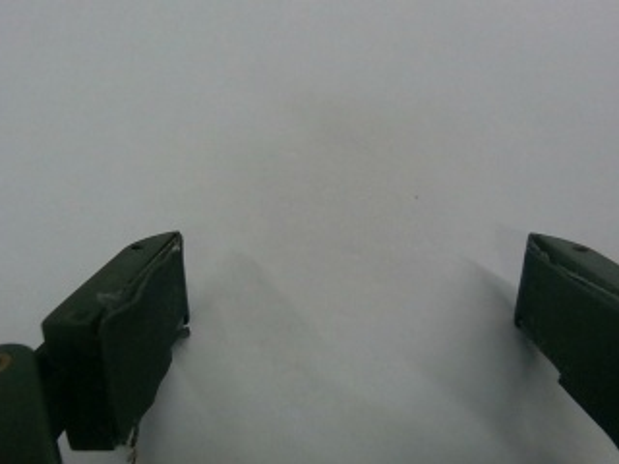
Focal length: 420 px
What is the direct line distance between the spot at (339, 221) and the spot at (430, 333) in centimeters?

4

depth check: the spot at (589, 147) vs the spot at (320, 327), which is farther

spot at (589, 147)

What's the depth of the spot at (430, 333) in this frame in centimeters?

10

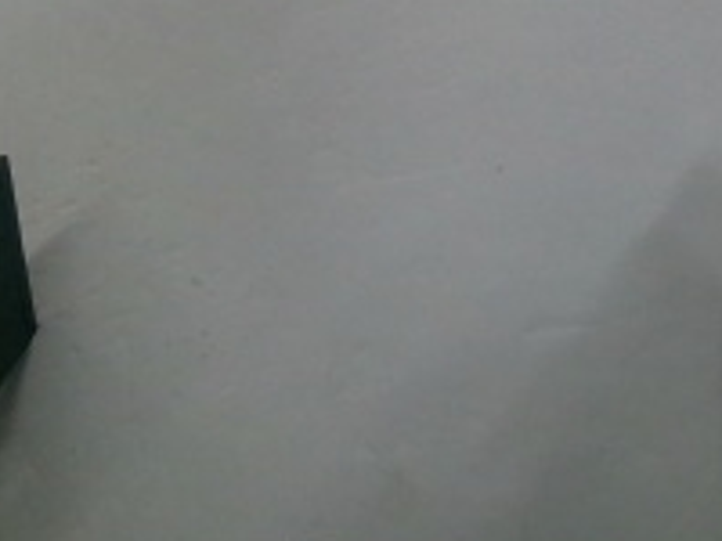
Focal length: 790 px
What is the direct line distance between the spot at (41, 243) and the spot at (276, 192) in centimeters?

3

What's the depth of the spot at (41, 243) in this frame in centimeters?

10

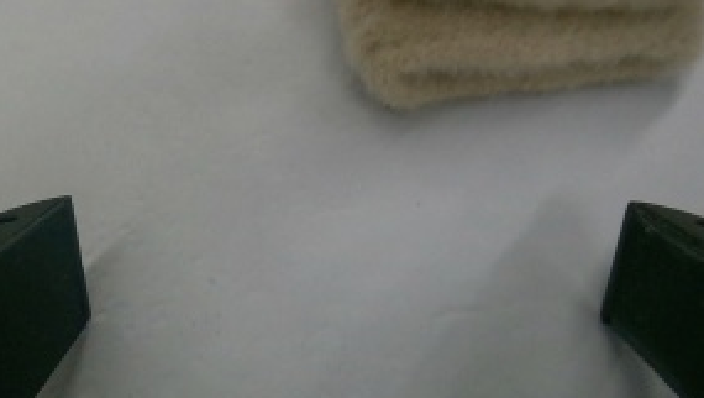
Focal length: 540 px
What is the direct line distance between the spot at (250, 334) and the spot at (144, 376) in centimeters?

2

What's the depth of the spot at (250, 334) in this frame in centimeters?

9

